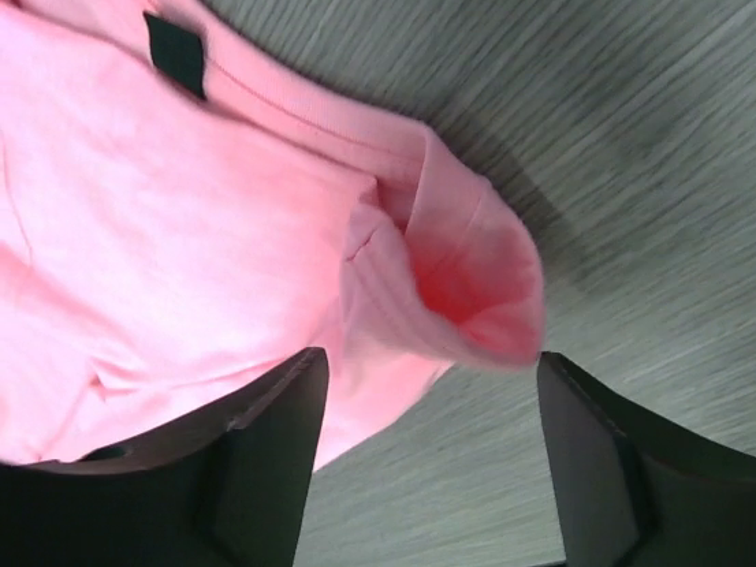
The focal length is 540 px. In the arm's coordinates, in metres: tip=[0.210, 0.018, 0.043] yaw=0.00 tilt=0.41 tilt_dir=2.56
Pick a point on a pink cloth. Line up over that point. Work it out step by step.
Pink cloth: at (189, 241)
Going straight down, the gripper lands at: (445, 329)
Gap right in the picture ≈ -0.104 m
Gap up in the picture ≈ 0.001 m
Picture right, in the arm's axes = (cos(yaw), sin(yaw)) = (cos(0.00), sin(0.00)) = (1.000, 0.000)
Picture up, in the arm's axes = (-sin(yaw), cos(yaw)) = (0.000, 1.000)
Move = gap right · picture right + gap up · picture up = -0.104 · (1.000, 0.000) + 0.001 · (0.000, 1.000) = (-0.104, 0.001) m
Goal = tip + move = (0.210, 0.018) + (-0.104, 0.001) = (0.106, 0.019) m
Distance to move = √((-0.104)² + 0.001²) = 0.104 m
Already lined up (within 0.02 m)? 0.104 ≥ 0.02, so no
